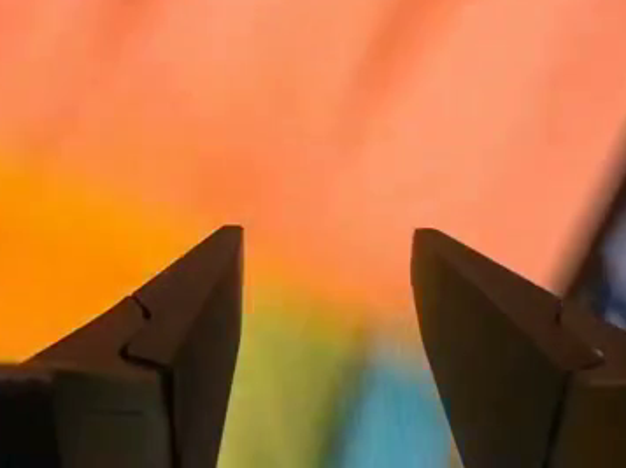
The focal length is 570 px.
**how much distance between gripper fingers and the lime green towel at 300,398
I need it in cm. Reply in plain English.**
About 14.7 centimetres from the lime green towel at 300,398.

